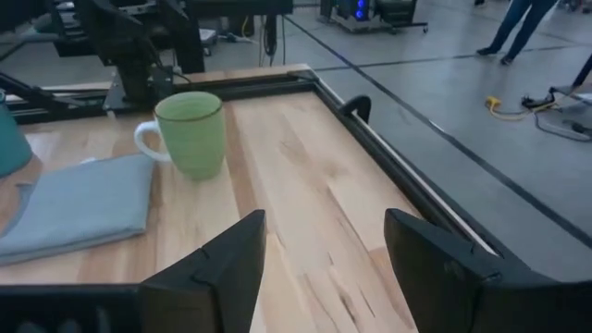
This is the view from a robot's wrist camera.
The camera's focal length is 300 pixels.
To keep the teal mug at 15,148 from colliding with the handle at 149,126, which sideways direction in the image should it not be moved, right or left?
right
If the photo were rotated 90 degrees clockwise, would the light green mug at 188,124 appear above or below the teal mug at 15,148?
below
